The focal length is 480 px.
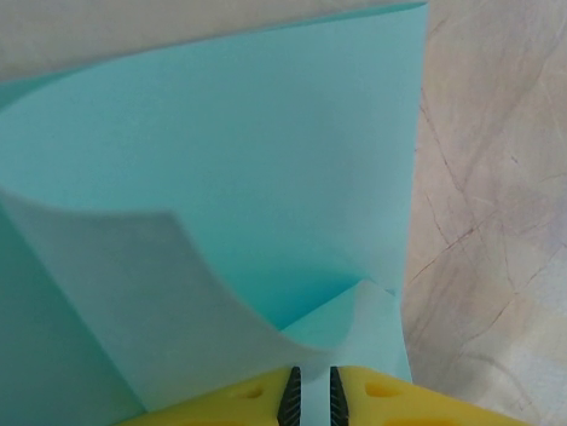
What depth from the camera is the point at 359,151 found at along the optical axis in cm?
8.1

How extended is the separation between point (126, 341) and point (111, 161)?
0.025 meters

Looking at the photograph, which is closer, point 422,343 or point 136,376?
point 136,376

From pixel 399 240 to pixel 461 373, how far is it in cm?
8.1

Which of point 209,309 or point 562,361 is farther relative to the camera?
point 562,361

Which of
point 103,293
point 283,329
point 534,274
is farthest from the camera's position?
point 534,274

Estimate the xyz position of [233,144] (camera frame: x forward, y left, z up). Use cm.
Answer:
(6.4, 0.7, 0.9)

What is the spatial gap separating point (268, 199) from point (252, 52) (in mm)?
22

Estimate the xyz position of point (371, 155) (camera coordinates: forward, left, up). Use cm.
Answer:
(8.3, -1.6, 1.0)

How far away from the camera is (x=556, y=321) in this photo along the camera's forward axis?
215 millimetres

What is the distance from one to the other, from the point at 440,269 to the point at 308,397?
4.7 centimetres

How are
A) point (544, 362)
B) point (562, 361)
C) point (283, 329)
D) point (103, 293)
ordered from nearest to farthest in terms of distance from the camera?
point (103, 293) → point (283, 329) → point (544, 362) → point (562, 361)

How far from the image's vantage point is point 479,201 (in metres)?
0.120

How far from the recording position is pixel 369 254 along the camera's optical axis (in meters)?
0.094

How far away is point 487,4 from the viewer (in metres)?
0.092

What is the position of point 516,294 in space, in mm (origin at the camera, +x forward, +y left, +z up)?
(165, -84, -29)

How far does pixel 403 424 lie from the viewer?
6.8 cm

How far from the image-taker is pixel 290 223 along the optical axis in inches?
3.03

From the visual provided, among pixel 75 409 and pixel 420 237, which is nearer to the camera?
pixel 75 409

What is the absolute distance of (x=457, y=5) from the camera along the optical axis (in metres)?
0.086

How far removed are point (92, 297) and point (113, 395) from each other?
0.056 ft

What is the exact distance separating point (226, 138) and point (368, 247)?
0.137ft

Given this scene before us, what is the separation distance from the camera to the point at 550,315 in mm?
204
